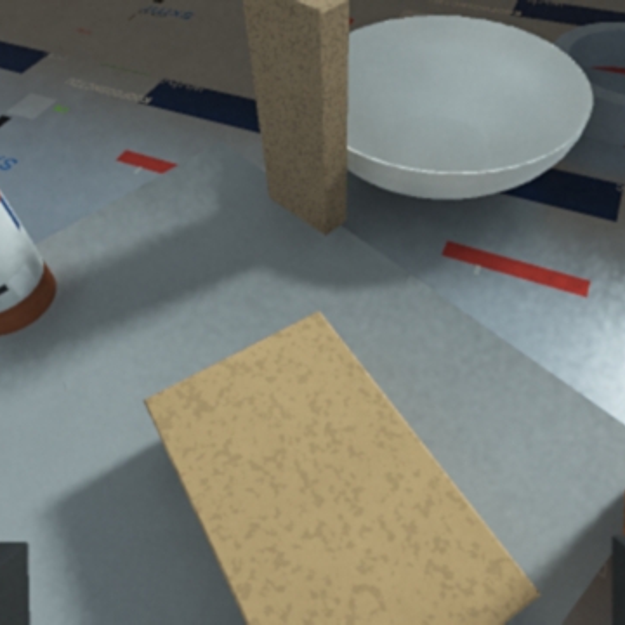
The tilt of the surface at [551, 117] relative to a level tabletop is 45 deg.
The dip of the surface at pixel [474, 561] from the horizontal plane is 0 deg.
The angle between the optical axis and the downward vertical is 37 deg.
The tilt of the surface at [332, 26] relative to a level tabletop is 90 deg.
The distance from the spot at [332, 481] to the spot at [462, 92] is 26.4 cm.
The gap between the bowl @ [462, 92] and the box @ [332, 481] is 8.1 cm.
